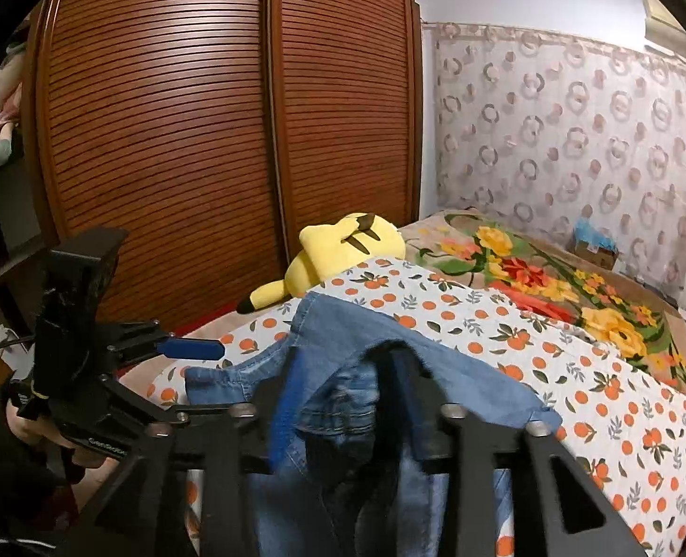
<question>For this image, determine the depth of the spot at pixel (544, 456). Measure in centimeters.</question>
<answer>5.6</answer>
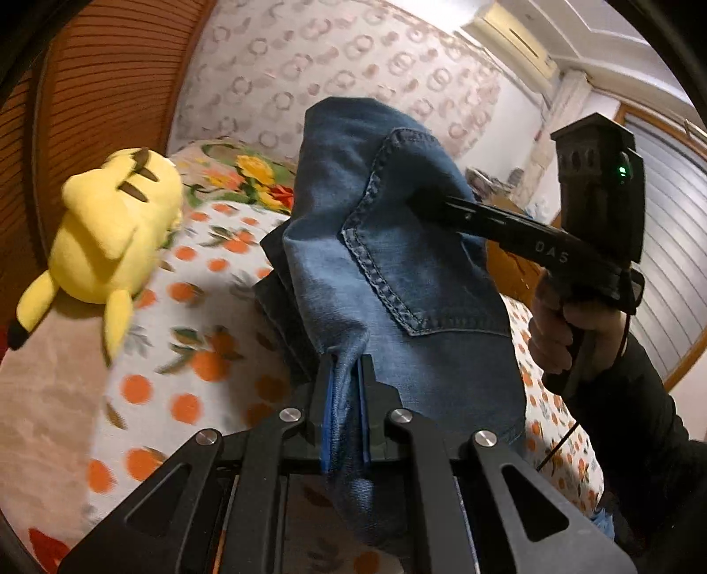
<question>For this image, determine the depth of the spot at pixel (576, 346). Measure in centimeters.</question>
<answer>14.2</answer>
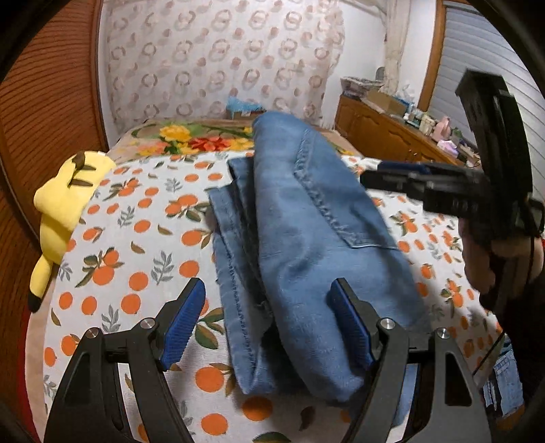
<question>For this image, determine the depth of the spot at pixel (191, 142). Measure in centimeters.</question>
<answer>98.1</answer>
